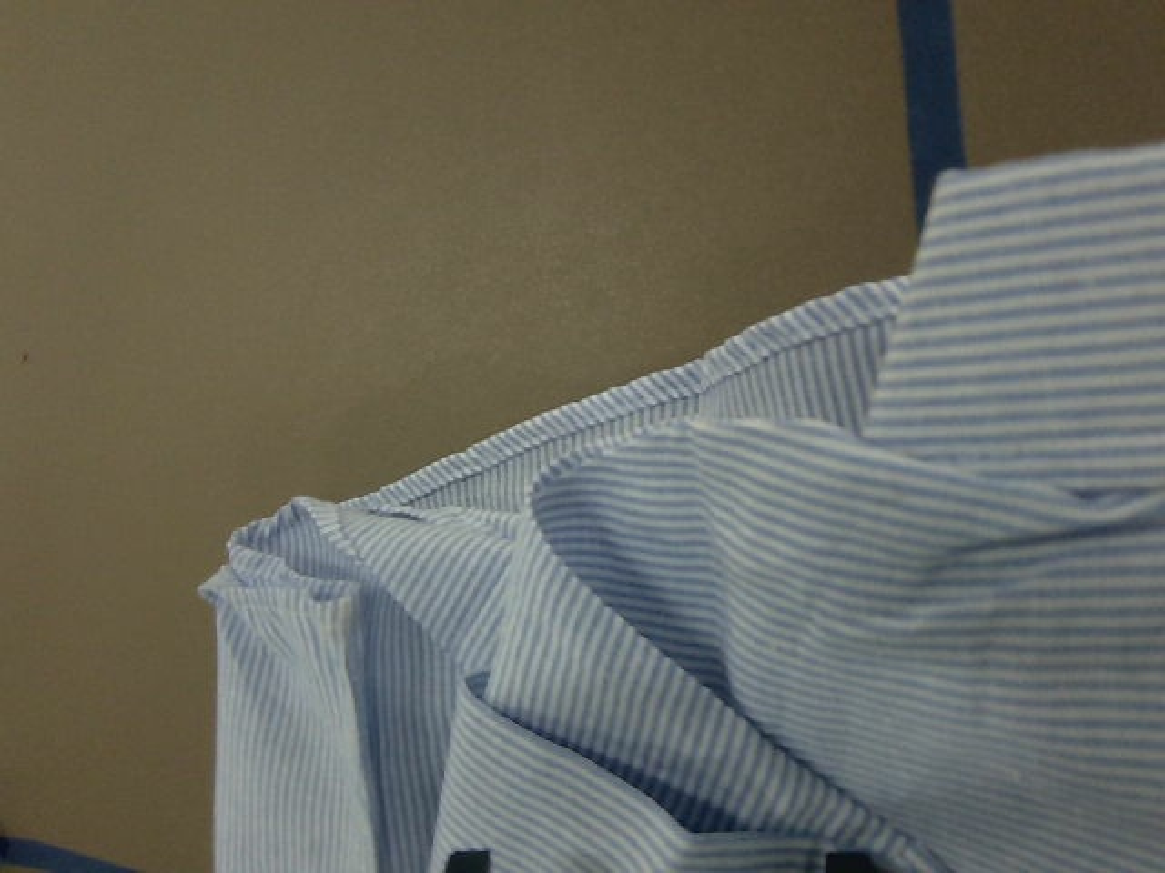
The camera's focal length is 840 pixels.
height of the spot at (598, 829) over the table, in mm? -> About 44 mm.
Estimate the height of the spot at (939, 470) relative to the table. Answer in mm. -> About 66 mm.
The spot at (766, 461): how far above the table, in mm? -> About 56 mm.
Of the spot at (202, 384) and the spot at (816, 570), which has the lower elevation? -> The spot at (202, 384).
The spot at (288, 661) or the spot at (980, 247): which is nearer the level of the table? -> The spot at (288, 661).
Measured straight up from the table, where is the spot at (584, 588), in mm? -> About 44 mm.
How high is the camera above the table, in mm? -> About 179 mm.
